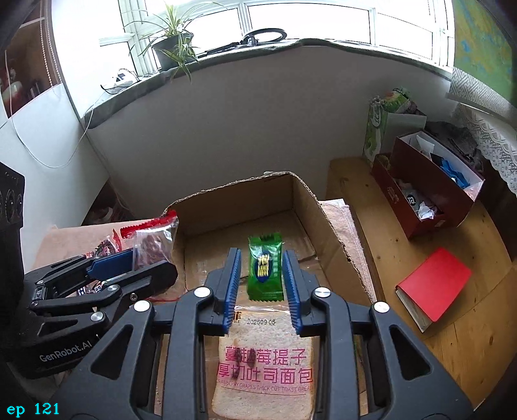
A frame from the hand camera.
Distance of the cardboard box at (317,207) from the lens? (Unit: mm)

190

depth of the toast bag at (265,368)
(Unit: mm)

110

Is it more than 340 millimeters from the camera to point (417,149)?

yes

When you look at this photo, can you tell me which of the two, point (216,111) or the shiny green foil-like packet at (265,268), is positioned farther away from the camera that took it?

point (216,111)

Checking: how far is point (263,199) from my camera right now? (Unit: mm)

250

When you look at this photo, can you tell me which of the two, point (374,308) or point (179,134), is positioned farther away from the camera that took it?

point (179,134)

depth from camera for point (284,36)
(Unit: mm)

824

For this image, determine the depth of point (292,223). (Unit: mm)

249

